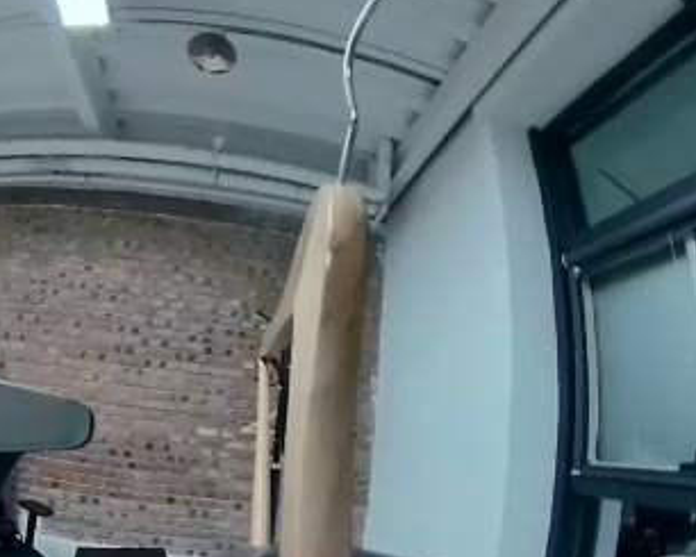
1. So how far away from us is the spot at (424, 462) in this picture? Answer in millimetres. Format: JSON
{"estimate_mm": 1347}
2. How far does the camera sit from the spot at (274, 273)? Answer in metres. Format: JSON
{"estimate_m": 2.090}
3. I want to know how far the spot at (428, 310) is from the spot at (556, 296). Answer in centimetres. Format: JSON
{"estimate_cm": 59.3}
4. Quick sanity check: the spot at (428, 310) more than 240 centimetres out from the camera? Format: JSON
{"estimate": false}
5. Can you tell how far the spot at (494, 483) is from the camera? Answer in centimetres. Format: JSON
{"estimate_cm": 94.2}
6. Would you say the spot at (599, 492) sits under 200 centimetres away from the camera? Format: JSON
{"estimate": true}
